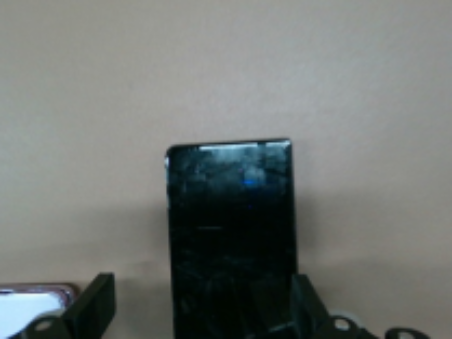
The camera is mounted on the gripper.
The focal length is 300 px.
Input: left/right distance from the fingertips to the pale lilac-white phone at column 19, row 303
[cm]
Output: Left 10.9 cm.
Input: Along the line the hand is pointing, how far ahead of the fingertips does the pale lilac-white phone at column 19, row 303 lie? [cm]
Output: 0.8 cm.
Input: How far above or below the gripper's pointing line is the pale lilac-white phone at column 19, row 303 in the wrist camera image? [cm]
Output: Down 1.8 cm.
